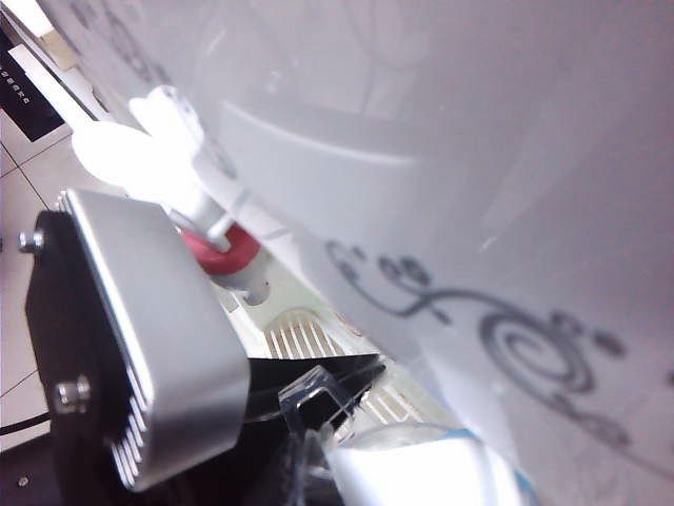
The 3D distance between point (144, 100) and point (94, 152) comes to 5.1 cm.
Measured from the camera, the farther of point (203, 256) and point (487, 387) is point (203, 256).
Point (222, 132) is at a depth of 7.9 cm.
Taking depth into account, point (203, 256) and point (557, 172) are 13.9 cm apart.
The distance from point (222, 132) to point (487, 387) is 5.6 cm.
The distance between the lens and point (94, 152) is 14.5 cm.
